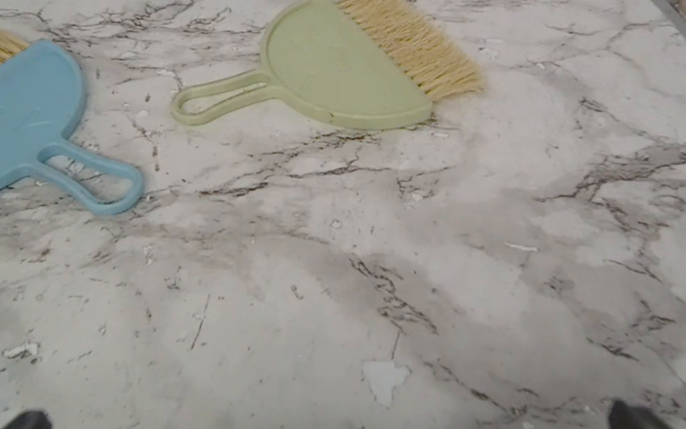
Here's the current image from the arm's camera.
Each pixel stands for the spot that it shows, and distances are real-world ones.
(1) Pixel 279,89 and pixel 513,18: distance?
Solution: 17.1cm
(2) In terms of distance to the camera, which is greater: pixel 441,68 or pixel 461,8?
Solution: Pixel 461,8
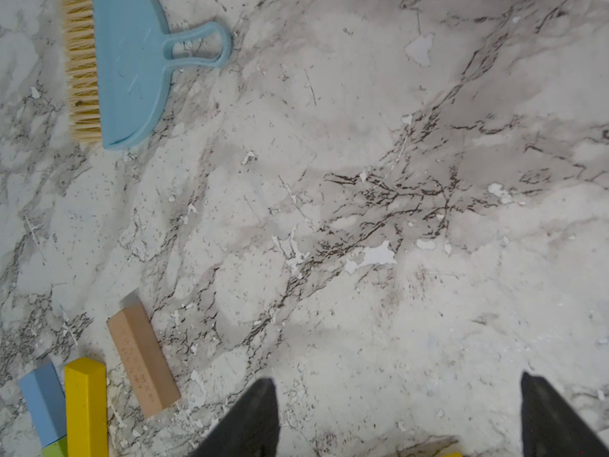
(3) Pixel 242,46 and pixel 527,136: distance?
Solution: 17.9cm
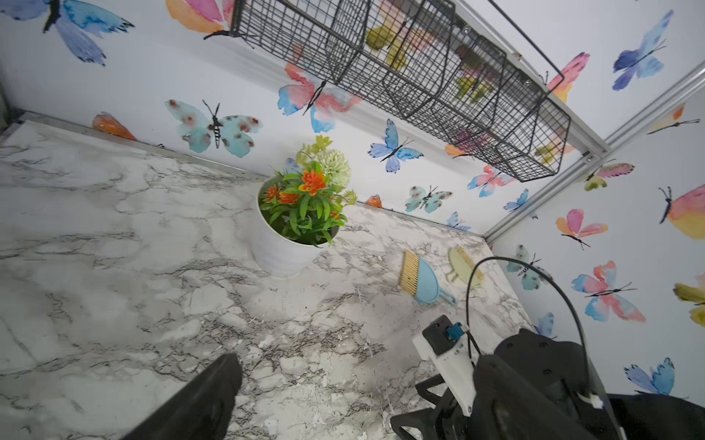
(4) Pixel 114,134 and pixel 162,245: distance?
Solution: 24.3cm
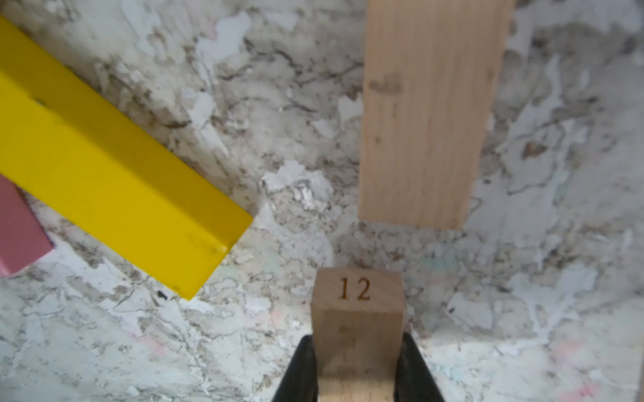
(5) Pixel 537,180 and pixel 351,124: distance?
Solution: 5.0cm
